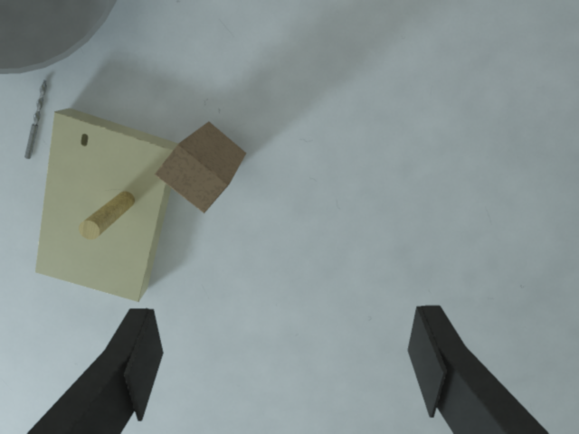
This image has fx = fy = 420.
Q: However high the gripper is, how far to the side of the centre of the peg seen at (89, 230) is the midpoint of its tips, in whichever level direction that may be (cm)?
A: about 12 centimeters
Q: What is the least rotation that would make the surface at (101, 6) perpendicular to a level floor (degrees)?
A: about 37 degrees
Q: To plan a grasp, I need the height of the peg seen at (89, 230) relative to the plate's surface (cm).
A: about 5 centimeters
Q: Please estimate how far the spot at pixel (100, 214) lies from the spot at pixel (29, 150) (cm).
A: about 10 centimeters
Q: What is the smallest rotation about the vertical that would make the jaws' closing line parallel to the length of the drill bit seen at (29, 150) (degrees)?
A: about 65 degrees
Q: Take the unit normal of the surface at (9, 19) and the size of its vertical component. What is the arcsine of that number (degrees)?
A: about 59 degrees
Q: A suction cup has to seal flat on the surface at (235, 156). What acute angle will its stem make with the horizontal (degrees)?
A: about 0 degrees
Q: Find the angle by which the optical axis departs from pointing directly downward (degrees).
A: about 21 degrees
